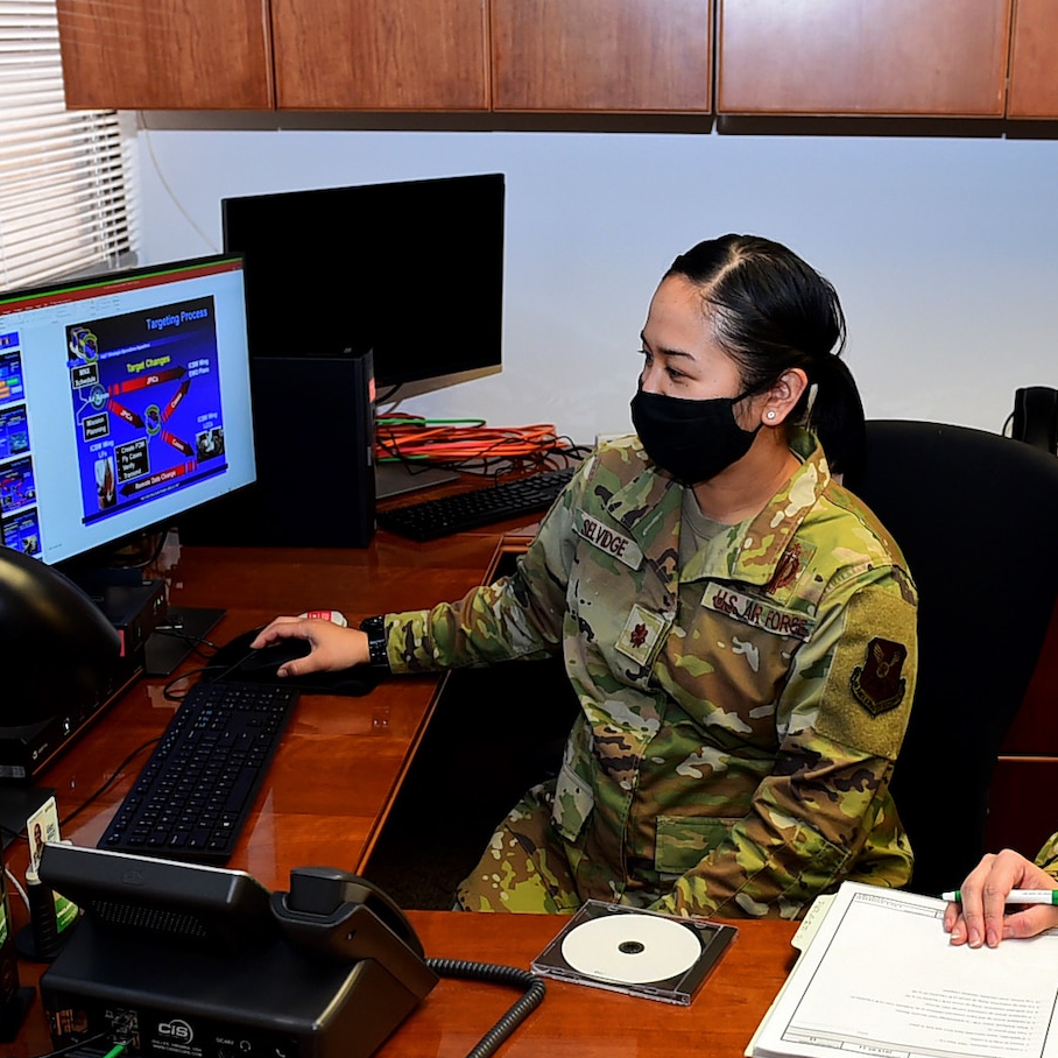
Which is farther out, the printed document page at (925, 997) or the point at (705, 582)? the point at (705, 582)
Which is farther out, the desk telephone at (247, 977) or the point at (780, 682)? the point at (780, 682)
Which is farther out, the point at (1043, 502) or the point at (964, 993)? the point at (1043, 502)
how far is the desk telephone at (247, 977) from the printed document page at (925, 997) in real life 1.4 feet
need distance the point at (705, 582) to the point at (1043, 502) 1.0 feet
